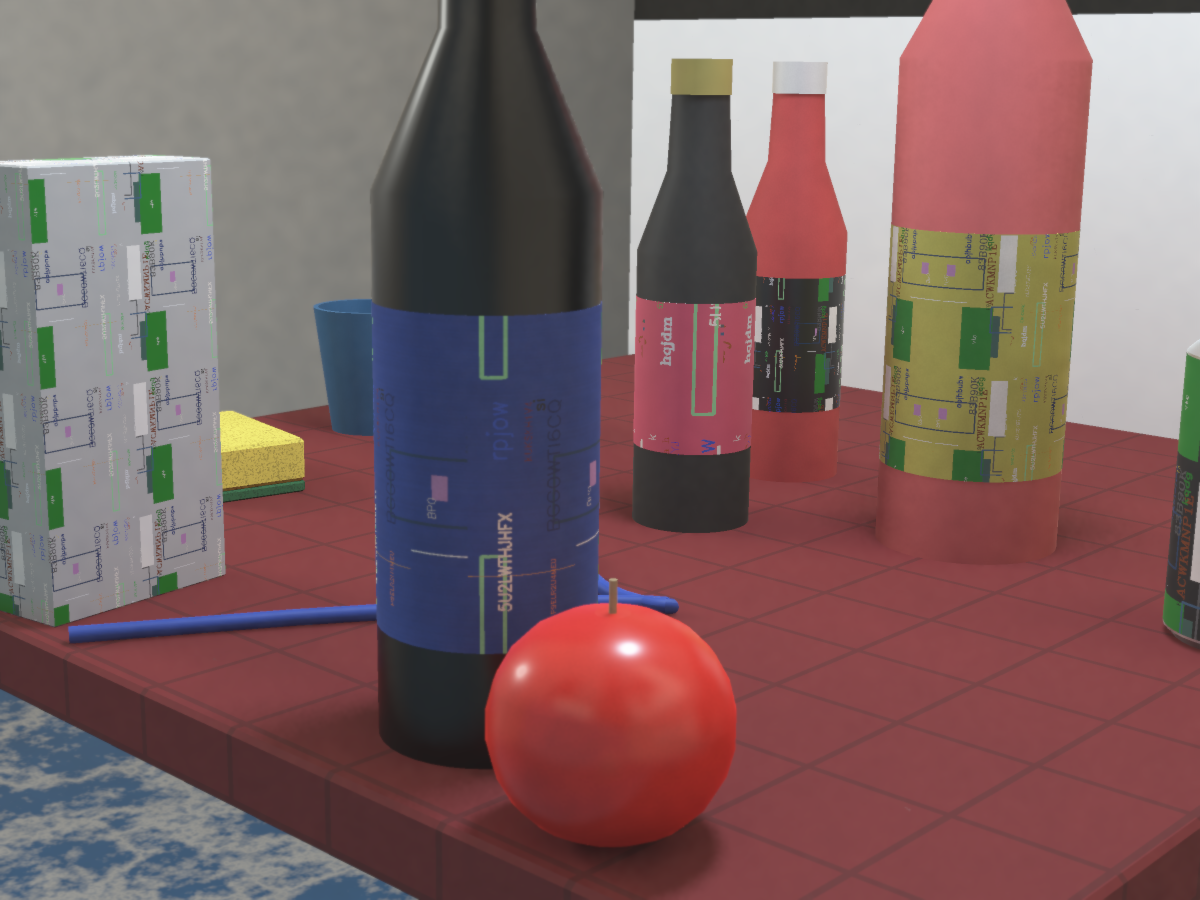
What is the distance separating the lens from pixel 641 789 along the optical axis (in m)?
0.470

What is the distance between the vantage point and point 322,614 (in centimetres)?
69.4

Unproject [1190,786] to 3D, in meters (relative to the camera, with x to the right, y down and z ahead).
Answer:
(0.192, 0.109, 0.549)

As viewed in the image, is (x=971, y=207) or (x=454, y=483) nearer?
(x=454, y=483)

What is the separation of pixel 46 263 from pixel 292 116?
130.89 inches

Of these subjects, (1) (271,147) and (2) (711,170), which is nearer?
(2) (711,170)

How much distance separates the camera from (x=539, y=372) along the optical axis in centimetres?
53.1

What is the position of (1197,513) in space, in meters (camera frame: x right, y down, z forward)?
(0.237, 0.025, 0.670)

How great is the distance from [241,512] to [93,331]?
0.205m

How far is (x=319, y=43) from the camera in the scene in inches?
153.50

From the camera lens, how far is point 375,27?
13.166 ft

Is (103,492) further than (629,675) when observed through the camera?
Yes

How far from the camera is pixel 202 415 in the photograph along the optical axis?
737mm

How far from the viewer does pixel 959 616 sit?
71.9 centimetres

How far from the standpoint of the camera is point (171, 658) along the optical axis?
0.655 meters

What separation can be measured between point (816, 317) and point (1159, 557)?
0.229 metres

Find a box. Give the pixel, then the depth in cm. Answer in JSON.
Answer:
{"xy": [107, 384], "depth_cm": 69.3}

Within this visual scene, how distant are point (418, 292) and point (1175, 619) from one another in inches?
13.89
